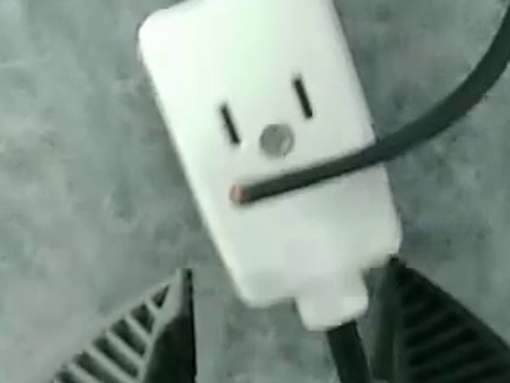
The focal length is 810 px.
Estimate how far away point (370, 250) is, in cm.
13.4
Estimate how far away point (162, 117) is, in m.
0.148
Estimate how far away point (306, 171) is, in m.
0.128
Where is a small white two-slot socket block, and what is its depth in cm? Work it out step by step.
Location: (250, 67)
Endpoints: (191, 188), (371, 122)
Apparent span = √((371 − 191)² + (188 − 122)²) = 192 px
Physical span ≈ 3.1 cm
Distance = focal length × physical span ÷ apparent span = 810 × 3.1 ÷ 192 = 13.1 cm
